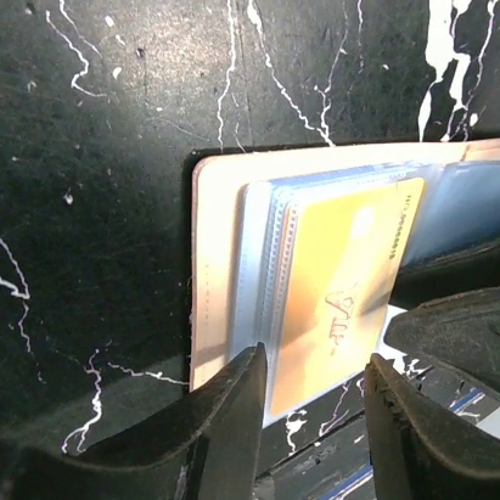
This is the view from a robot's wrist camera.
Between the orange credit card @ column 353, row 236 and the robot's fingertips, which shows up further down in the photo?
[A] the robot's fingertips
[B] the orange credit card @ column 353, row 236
A
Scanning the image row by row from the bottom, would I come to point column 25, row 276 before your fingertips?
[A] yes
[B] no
B
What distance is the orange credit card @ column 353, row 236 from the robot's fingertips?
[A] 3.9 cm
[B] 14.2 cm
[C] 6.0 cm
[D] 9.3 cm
A
